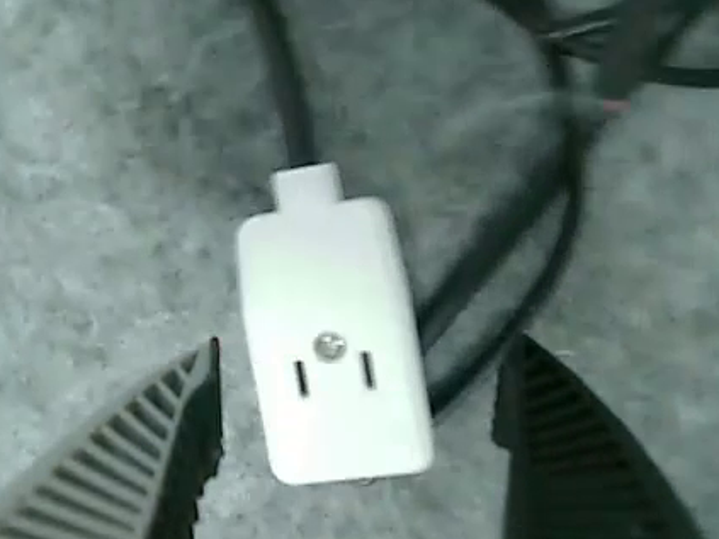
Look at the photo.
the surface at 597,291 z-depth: 15.6 centimetres
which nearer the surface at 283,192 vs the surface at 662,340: The surface at 283,192
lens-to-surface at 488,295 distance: 15.7 centimetres
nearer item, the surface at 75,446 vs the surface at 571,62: The surface at 75,446
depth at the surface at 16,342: 15.9 centimetres
